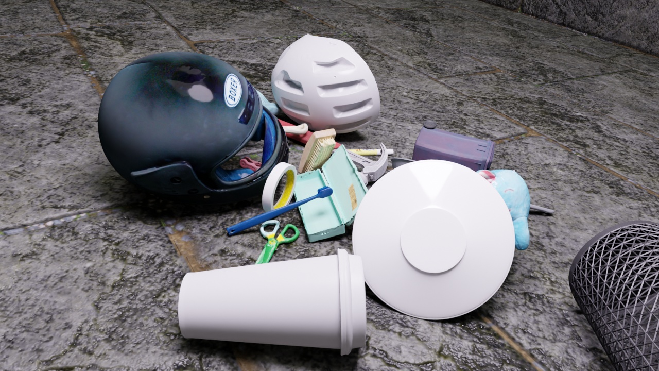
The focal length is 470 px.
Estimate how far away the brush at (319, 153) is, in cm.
94.6
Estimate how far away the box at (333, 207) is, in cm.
85.7
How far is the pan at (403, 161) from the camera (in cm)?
90.3
